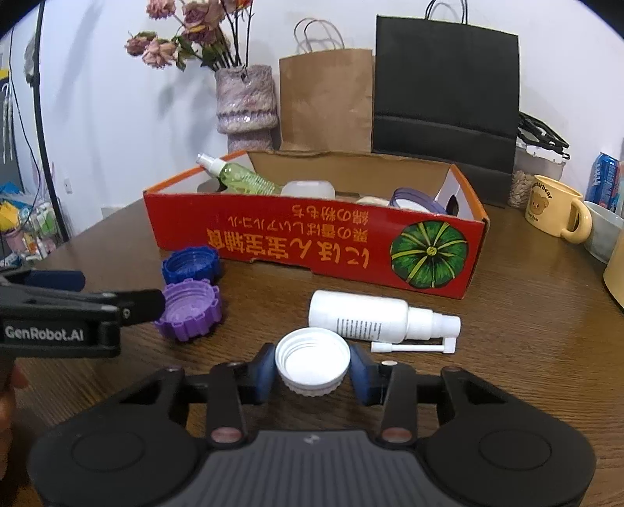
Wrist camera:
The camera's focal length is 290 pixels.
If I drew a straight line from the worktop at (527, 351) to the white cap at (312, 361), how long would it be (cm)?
Around 16.2 cm, point to point.
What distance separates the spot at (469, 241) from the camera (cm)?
Maybe 18.8 cm.
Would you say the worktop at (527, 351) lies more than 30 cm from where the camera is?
no
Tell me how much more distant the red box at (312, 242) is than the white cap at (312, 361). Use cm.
9.1 cm farther.
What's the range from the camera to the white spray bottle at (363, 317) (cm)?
Looks like 17.4 cm.
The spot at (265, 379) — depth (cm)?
The spot at (265, 379) sits about 10.6 cm away.
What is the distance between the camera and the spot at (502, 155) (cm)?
The depth is 38.0 cm.
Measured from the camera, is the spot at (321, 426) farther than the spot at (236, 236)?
no
